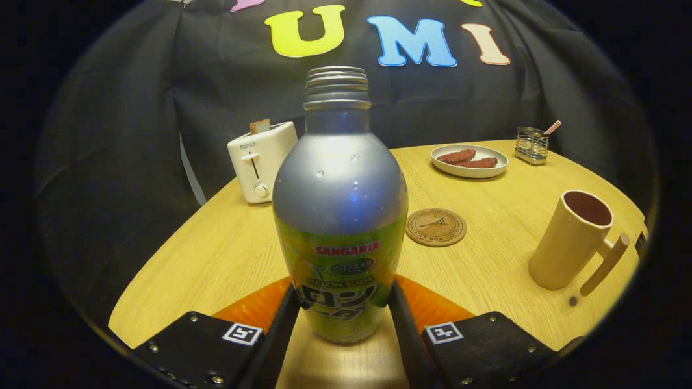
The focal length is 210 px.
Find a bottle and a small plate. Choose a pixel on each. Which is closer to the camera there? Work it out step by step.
Bottle: pixel (339, 212), depth ≈ 7.7 cm
Small plate: pixel (469, 173), depth ≈ 39.5 cm
Compare the depths: 7.7 < 39.5
Closer: bottle
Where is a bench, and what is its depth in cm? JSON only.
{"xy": [495, 277], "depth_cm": 17.9}
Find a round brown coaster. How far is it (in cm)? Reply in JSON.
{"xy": [436, 226], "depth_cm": 28.4}
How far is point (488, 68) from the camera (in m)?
0.626
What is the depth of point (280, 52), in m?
0.587
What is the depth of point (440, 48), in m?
0.608
